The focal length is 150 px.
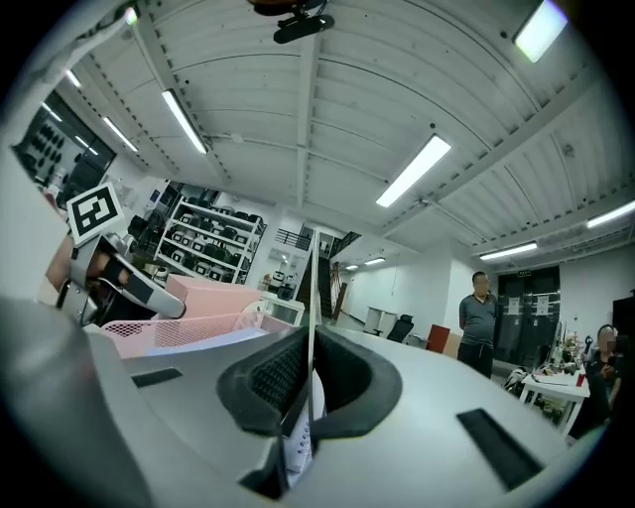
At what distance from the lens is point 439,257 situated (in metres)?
2.767

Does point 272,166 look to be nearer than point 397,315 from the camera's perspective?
Yes

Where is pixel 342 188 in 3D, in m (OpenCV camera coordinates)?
(0.481, -1.138, 2.515)

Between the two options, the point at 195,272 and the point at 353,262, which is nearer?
the point at 195,272

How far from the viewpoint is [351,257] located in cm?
569.1

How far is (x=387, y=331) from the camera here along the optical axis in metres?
3.259

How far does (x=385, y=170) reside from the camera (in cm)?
183.3

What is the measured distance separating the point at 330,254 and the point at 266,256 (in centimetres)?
375.0

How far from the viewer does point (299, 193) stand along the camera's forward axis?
9.127 ft

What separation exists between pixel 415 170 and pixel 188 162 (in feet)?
15.085

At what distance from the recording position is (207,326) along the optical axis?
0.702 feet

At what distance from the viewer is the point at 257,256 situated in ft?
9.761

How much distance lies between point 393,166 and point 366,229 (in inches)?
67.85

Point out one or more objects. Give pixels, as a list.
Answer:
- notebook [312,297]

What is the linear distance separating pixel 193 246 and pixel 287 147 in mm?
2604

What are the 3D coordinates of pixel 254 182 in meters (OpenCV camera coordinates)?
(-1.377, -1.580, 3.063)

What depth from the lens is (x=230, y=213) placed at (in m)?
2.818
